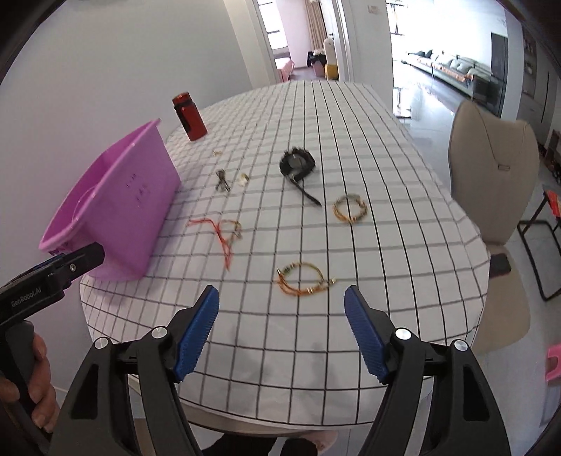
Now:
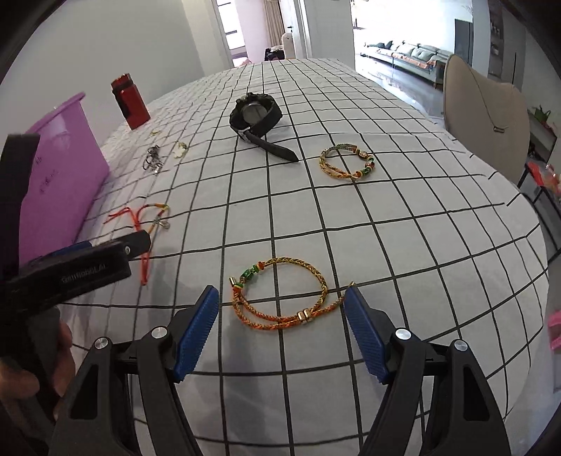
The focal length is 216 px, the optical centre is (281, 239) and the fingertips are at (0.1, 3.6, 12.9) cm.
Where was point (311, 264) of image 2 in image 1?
[317, 267]
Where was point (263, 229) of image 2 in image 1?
[296, 246]
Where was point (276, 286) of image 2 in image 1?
[299, 275]
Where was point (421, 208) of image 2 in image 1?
[387, 243]
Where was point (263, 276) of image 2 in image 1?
[294, 269]
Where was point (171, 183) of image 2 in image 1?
[240, 207]
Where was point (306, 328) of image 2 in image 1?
[310, 296]
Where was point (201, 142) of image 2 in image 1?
[258, 176]
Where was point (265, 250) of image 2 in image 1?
[297, 257]
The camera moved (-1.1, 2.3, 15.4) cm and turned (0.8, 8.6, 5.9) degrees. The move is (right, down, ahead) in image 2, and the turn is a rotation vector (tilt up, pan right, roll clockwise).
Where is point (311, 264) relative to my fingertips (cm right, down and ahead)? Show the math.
Same point in image 1: (317, 267)
Lens distortion: small
With the camera's turn undone = (317, 267) rotated by (-0.8, -8.6, -5.9) degrees = (287, 267)
Parallax in x = 287 - 311 = -24 px
Pixels from centre = 287 - 281 = 6 px
Depth = (focal length · move right - pixels from centre · move ahead) / parallax = (216 · (-1.1) - 6 · 15.4) / (-24) = (-237.6 - 92.4) / (-24) = -330 / (-24) = 13.8 cm
Right of the camera = (x - centre x) · depth / focal length = (311 - 281) · 13.8 / 216 = 1.9 cm
Down from the camera = (y - centre y) · depth / focal length = (264 - 239) · 13.8 / 216 = 1.6 cm
Offset = (right, down, depth) - fingertips = (1.9, 1.6, 13.8) - (0.1, 3.6, 12.9) = (1.8, -2.0, 0.9) cm
Between the fingers? maybe
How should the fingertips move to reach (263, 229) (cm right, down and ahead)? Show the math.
Same point in image 1: (296, 246)
Lens distortion: small
With the camera's turn undone = (296, 246) rotated by (-0.8, -8.6, -5.9) degrees = (264, 249)
Parallax in y = 249 - 229 = 20 px
Pixels from centre = 249 - 239 = 10 px
Depth = (focal length · move down - pixels from centre · move ahead) / parallax = (216 · 2.3 - 10 · 15.4) / 20 = (496.8 - 154) / 20 = 342.8 / 20 = 17.1 cm
Right of the camera = (x - centre x) · depth / focal length = (263 - 281) · 17.1 / 216 = -1.4 cm
Down from the camera = (y - centre y) · depth / focal length = (229 - 239) · 17.1 / 216 = -0.8 cm
Offset = (right, down, depth) - fingertips = (-1.4, -0.8, 17.1) - (0.1, 3.6, 12.9) = (-1.5, -4.4, 4.2) cm
Between the fingers? no
